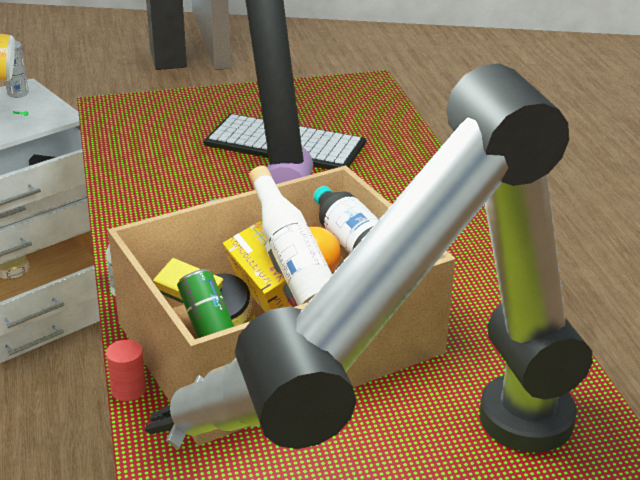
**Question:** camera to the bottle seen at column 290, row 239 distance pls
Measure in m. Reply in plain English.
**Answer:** The depth is 1.40 meters.

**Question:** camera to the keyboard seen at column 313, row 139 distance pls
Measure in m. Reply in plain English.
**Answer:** The depth is 2.05 meters.

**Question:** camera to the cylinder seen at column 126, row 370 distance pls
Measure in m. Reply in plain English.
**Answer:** The depth is 1.40 meters.

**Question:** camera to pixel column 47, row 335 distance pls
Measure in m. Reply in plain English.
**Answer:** The depth is 2.48 meters.

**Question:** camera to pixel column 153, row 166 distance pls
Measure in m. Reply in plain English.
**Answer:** The depth is 1.98 meters.

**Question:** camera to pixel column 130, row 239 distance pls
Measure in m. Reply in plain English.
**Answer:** The depth is 1.50 meters.

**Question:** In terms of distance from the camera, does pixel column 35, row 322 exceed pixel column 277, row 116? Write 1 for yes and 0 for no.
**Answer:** 1

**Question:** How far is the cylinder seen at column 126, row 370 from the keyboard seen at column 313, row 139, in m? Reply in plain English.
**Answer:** approx 0.79 meters

